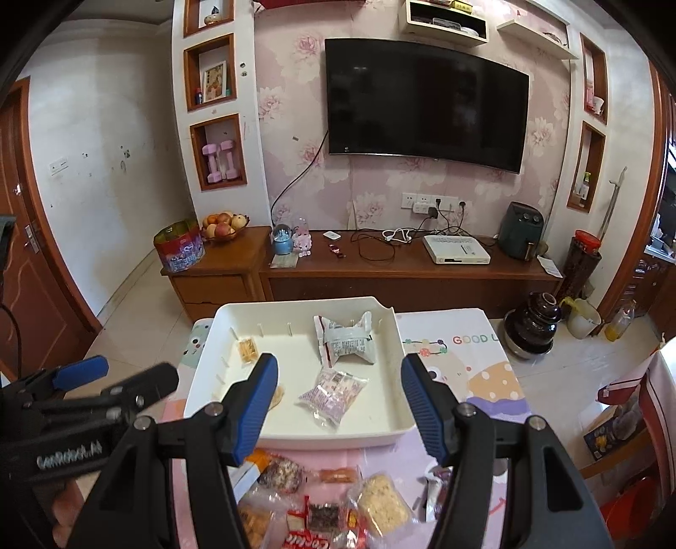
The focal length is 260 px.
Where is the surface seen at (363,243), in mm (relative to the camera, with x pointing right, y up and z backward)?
(130, 253, -1350)

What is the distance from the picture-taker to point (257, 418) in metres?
0.088

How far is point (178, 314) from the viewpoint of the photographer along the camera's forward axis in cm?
148.1

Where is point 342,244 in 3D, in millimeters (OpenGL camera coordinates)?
(20, 245, -1347)

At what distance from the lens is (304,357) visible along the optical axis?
0.456 m

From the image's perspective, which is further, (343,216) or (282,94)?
(343,216)

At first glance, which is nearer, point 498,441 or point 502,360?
point 498,441

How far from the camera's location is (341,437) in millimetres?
268

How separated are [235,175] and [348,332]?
1.178 m

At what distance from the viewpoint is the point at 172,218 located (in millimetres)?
2303

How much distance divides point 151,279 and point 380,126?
2.090m

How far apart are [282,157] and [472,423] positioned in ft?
4.572

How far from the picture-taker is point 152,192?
6.256 ft

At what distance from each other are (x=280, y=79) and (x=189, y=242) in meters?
0.899

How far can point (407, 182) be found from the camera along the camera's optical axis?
1270 mm

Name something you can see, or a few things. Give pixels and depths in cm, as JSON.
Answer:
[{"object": "dark pot", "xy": [532, 333], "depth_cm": 104.9}]

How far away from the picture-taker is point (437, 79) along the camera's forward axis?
0.845 meters

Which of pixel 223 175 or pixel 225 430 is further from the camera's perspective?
pixel 223 175
